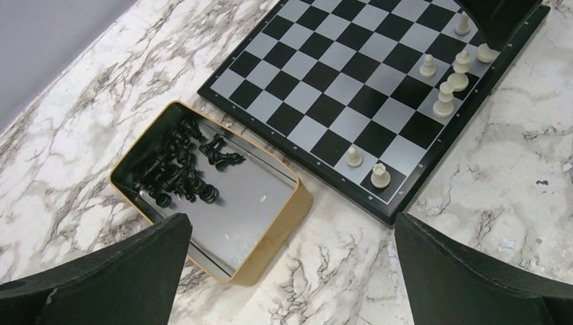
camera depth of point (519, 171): 30 centimetres
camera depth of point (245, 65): 43 centimetres
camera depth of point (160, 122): 40 centimetres
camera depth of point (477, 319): 7 centimetres
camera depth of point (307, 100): 38 centimetres
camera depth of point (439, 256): 10 centimetres
